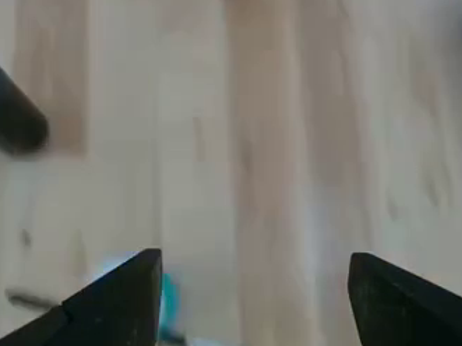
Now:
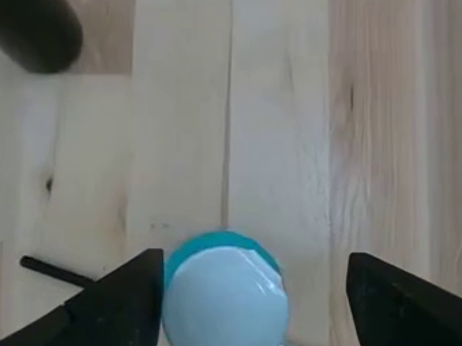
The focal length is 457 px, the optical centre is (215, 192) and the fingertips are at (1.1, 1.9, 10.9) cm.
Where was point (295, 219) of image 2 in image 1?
[212, 248]
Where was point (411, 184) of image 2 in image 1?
[297, 217]
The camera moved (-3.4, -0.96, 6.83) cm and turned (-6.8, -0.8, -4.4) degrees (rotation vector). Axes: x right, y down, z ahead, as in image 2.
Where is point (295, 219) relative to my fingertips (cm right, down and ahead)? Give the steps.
In image 1: (212, 248)
Lens distortion: small
With the camera's turn undone = (212, 248) rotated by (6.8, 0.8, 4.4) degrees = (216, 193)
Parallax in x = 216 − 295 = -79 px
Pixels from centre = 216 − 215 = 1 px
Depth = (focal length × move right − pixels from centre × move ahead) / parallax = (457 × (-3.4) − 1 × 6.83) / (-79) = (-1553.8 − 6.83) / (-79) = -1560.63 / (-79) = 19.8 cm
Right of the camera = (x − centre x) × depth / focal length = (295 − 215) × 19.8 / 457 = 3.5 cm
Down from the camera = (y − centre y) × depth / focal length = (219 − 192) × 19.8 / 457 = 1.2 cm
Offset = (right, down, depth) − fingertips = (3.5, 1.2, 19.8) − (1.1, 1.9, 10.9) = (2.4, -0.7, 8.9) cm
Between the fingers? no
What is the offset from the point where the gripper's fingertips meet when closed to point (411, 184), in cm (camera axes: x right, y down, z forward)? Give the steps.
In image 1: (297, 217)
Lens distortion: small
With the camera's turn undone = (297, 217) rotated by (6.8, 0.8, 4.4) degrees = (304, 169)
Parallax in x = 304 − 411 = -107 px
Pixels from centre = 304 − 215 = 89 px
Depth = (focal length × move right − pixels from centre × move ahead) / parallax = (457 × (-3.4) − 89 × 6.83) / (-107) = (-1553.8 − 607.87) / (-107) = -2161.67 / (-107) = 20.2 cm
Right of the camera = (x − centre x) × depth / focal length = (411 − 215) × 20.2 / 457 = 8.7 cm
Down from the camera = (y − centre y) × depth / focal length = (184 − 192) × 20.2 / 457 = -0.4 cm
Offset = (right, down, depth) − fingertips = (8.7, -0.4, 20.2) − (1.1, 1.9, 10.9) = (7.6, -2.3, 9.3) cm
Between the fingers? no
